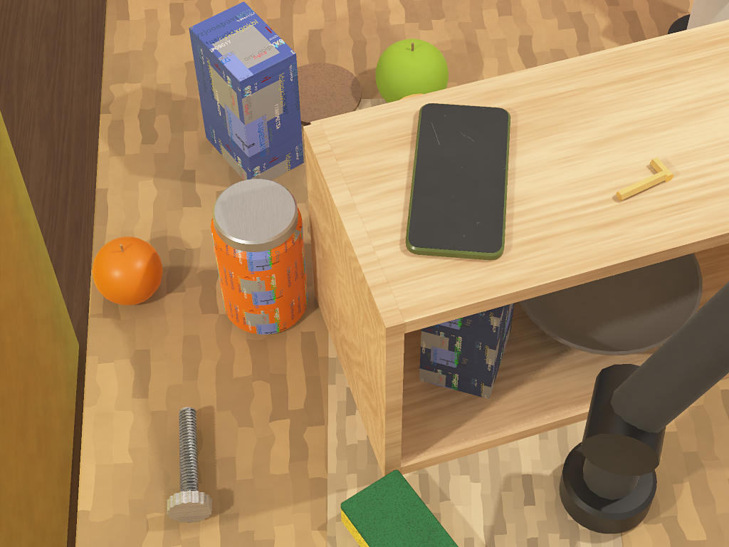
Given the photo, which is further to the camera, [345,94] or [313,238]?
[345,94]

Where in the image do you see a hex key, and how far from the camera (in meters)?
(647,181), 1.020 meters

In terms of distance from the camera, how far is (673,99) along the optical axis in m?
1.084

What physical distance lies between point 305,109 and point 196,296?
0.873ft

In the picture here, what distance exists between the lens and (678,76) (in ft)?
3.610

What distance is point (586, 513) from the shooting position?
1087 millimetres

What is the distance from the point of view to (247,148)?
50.86 inches

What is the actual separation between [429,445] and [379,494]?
7.4cm

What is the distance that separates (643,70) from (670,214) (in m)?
0.159

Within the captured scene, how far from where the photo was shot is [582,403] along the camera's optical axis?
1167 millimetres

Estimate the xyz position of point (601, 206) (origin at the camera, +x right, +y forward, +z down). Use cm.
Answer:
(18.7, 101.5, -5.2)

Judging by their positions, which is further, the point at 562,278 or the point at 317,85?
the point at 317,85

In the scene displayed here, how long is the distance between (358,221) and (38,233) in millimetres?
1155

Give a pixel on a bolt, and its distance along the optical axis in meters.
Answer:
[189,495], 1.091 meters

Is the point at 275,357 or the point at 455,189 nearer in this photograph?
the point at 455,189

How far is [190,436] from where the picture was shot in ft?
3.738

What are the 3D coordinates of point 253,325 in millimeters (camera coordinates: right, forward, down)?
(-105, 1218, 49)

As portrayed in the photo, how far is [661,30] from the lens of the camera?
1.481m

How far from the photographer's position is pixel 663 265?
1.239 meters
